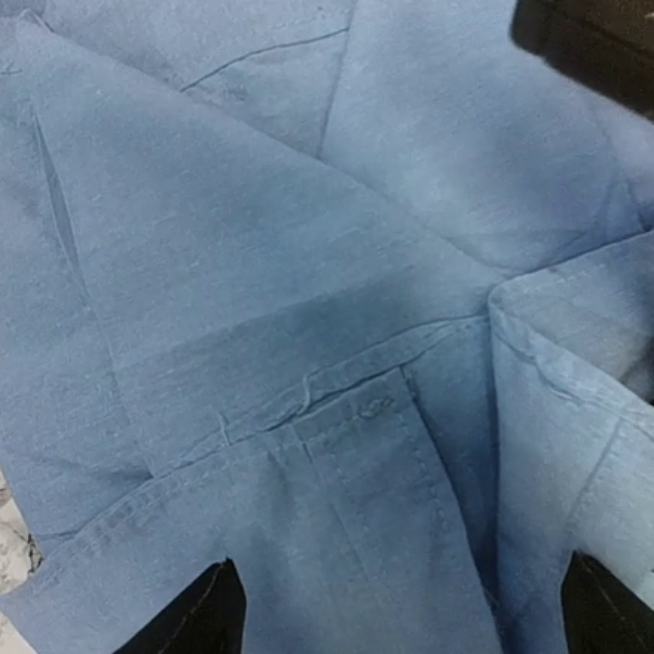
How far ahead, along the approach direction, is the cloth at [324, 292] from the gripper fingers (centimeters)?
5.1 cm
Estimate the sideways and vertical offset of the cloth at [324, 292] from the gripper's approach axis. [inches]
Left by 0.7 in, up by 1.8 in
